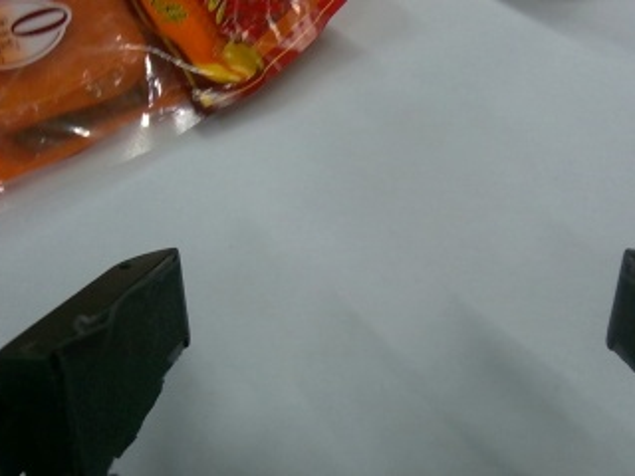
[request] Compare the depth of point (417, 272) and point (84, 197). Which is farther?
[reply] Point (84, 197), by depth.
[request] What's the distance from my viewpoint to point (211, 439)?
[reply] 12.2 cm from the camera.
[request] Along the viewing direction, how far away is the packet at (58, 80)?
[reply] About 15.7 cm.
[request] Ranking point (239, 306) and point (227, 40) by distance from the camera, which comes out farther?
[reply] Point (227, 40) is further away.
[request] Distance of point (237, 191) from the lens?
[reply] It's about 15.6 cm away.
